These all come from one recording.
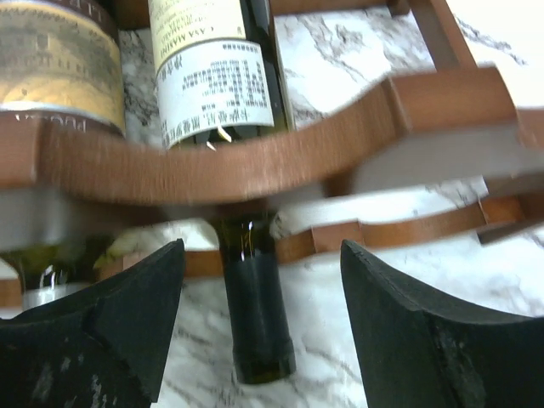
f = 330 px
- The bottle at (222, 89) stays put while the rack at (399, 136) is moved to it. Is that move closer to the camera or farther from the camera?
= farther
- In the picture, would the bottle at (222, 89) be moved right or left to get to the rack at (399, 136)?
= right
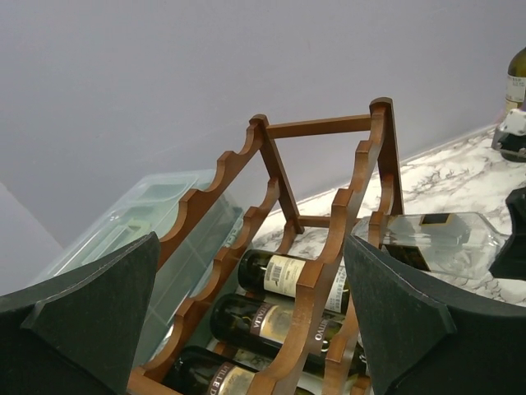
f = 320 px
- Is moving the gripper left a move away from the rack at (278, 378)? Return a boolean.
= True
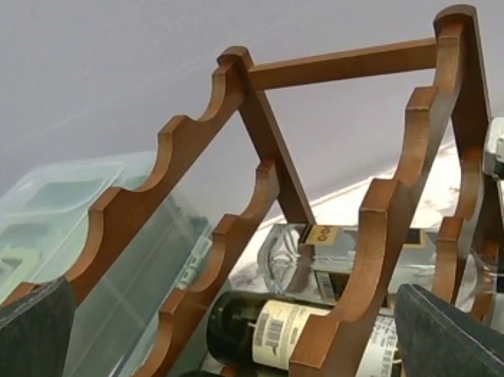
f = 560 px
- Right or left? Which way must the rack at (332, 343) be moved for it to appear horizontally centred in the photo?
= left
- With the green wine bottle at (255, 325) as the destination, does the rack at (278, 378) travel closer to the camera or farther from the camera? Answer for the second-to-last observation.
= farther
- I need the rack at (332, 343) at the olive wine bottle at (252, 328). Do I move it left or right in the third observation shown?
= left
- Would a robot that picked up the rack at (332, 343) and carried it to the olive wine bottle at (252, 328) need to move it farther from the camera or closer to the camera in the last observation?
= farther
